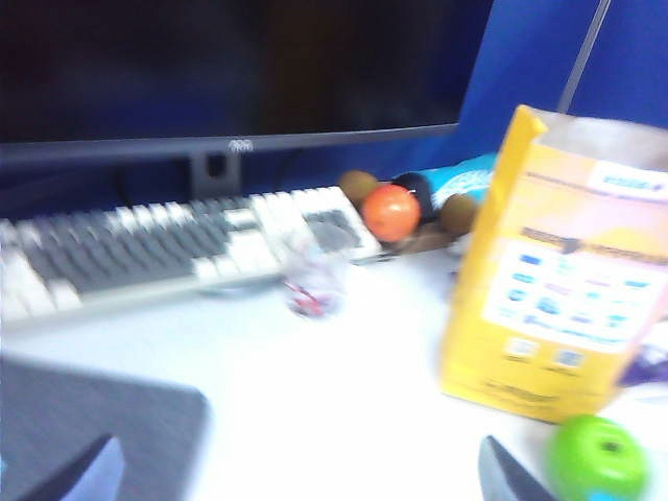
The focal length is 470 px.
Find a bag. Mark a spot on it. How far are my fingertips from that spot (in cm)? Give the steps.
Where the fingertips would meet: at (296, 441), depth ≈ 9.5 cm
Bag: at (553, 283), depth ≈ 38.2 cm
Forward = object depth - fingertip depth = 38.2 - 9.5 = 28.7 cm
Right of the fingertips ≈ 17.8 cm
Down from the fingertips ≈ -1.2 cm
Total distance = √(forward² + right² + down²) = √(28.7² + 17.8² + (-1.2)²) = 33.8 cm
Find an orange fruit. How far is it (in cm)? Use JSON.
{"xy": [390, 211], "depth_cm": 63.7}
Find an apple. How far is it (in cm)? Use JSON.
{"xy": [596, 458], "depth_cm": 37.7}
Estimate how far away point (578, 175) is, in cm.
33.1
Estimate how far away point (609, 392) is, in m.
0.45
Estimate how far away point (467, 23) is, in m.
0.57
